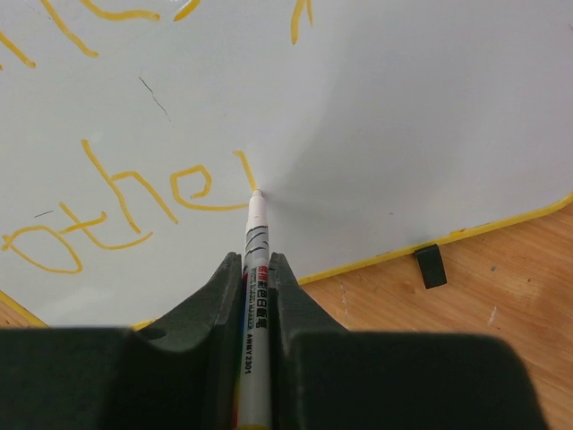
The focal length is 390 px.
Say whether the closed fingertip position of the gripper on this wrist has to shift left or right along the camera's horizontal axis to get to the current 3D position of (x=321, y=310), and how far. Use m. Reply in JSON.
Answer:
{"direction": "right", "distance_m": 0.019}

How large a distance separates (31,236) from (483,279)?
26.5cm

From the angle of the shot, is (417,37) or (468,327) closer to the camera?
(417,37)

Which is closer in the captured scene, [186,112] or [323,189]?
[186,112]

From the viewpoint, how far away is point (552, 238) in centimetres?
23.8

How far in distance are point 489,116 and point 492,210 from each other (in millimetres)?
59

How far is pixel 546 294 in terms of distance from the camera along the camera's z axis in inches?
9.16

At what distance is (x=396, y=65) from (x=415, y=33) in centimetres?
1.4

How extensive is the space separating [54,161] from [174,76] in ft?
0.24

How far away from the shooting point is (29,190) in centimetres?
18.3

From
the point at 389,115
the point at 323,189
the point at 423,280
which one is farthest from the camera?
the point at 423,280

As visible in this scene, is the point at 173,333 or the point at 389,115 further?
the point at 389,115

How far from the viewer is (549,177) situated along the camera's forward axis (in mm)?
200

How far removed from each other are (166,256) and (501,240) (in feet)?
0.67

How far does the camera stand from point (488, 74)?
16.3cm

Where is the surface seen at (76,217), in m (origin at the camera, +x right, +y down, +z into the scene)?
(-0.110, 0.001, 0.196)

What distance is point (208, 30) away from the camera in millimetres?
144

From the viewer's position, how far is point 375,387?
0.107 ft

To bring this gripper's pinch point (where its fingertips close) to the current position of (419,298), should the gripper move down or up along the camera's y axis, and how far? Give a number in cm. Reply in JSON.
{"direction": "down", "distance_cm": 3.5}

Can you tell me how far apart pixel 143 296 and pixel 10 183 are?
99 millimetres

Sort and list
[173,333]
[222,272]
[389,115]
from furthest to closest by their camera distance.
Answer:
[389,115], [222,272], [173,333]

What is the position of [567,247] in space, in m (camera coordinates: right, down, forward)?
(0.169, 0.020, 0.235)

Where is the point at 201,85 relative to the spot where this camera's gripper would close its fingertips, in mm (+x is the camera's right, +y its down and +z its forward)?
(-24, -72, 8)

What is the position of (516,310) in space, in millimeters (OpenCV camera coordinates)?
(138, 57, 235)

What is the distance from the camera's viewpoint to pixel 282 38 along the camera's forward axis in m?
0.15

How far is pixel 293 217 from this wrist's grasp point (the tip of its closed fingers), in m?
0.06

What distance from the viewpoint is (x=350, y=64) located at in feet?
0.51
